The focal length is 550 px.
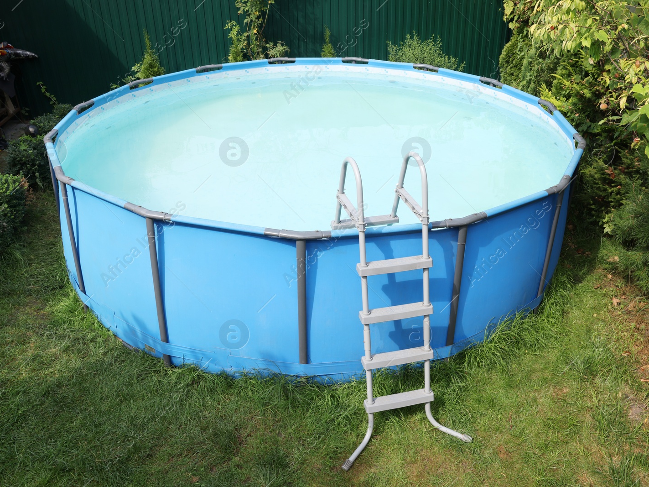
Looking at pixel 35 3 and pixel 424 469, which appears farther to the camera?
pixel 35 3

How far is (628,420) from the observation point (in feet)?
11.7

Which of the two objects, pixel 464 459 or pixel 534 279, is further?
pixel 534 279

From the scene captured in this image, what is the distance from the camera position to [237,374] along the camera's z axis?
3771 mm

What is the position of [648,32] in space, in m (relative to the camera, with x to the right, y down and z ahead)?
(1.78, -1.16, 3.02)

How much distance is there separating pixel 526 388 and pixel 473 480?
2.82 feet

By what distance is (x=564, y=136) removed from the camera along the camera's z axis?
16.9 ft

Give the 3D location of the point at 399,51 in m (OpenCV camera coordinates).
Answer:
(1.25, -3.20, 9.17)

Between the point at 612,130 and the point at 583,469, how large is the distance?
320 centimetres

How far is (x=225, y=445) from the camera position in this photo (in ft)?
10.9

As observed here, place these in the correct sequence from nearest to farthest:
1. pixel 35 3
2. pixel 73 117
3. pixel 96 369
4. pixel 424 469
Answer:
pixel 424 469 < pixel 96 369 < pixel 73 117 < pixel 35 3

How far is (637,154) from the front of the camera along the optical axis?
15.2 feet

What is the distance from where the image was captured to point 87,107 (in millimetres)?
5638

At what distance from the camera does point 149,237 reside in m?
3.44

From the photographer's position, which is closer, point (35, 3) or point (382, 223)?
point (382, 223)

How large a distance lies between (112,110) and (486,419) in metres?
4.88

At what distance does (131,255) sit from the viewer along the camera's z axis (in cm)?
367

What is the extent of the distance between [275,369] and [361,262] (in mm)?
1078

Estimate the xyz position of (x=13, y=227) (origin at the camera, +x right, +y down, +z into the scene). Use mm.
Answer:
(-3120, -160, 5530)

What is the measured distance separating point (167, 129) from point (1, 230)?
1.88 meters

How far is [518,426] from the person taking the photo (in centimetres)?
349

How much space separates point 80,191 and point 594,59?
3.48 m

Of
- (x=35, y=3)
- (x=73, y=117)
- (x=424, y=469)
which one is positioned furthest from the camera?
(x=35, y=3)
